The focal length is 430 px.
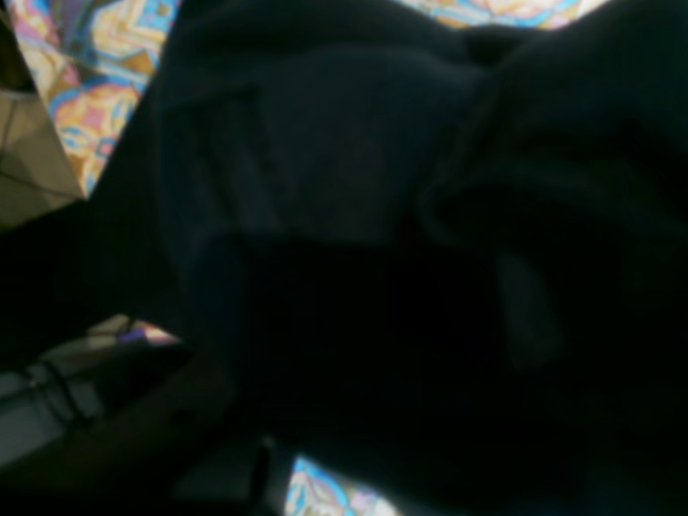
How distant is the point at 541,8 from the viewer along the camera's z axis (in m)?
0.222

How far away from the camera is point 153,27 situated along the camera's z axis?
24.3cm

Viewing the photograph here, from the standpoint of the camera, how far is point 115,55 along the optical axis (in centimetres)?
24.6

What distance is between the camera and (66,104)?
249 millimetres

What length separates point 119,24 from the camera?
0.803 ft

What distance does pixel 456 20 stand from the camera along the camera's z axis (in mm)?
229

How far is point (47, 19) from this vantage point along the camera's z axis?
0.251 meters

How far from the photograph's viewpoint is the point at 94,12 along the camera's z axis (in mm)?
247
